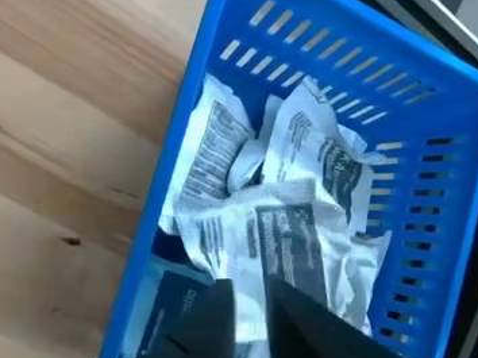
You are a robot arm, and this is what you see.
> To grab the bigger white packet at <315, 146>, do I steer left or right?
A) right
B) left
A
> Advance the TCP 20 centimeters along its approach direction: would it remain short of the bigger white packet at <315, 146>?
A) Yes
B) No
B
